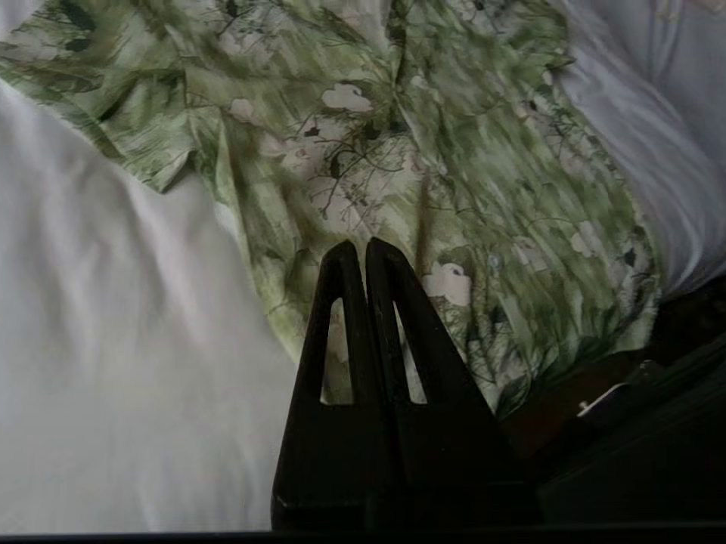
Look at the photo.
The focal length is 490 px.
[request] how far between the shirt near <408, 174> and the spot at pixel <281, 217>
Use cm. Just the number.
[reply] 15.4
[request] Who's closer to the camera, the spot at pixel <149, 371> or the shirt near <408, 174>?
[reply] spot at pixel <149, 371>
[request] Find the depth of the spot at pixel <228, 424>. Use cm. Just the number.
[reply] 31.4
[request] Along the viewing direction, how far away is the spot at pixel <708, 49>? Use cm. Just the number.
[reply] 114.1
[request] how much behind the spot at pixel <69, 401> is the spot at pixel <452, 138>
Use cm. Just the number.
[reply] 26.9
[request] I'd like the distance from the camera to the spot at pixel <62, 37>. Use cm. Just the number.
[reply] 38.8
[request] Checking: how far is the spot at pixel <281, 217> from my camera right now? Use cm. Just the number.
[reply] 37.6
[request] Could you tell me how far apart the spot at pixel <149, 371> and the spot at pixel <452, 138> really are? Use cm. Just the number.
[reply] 39.4
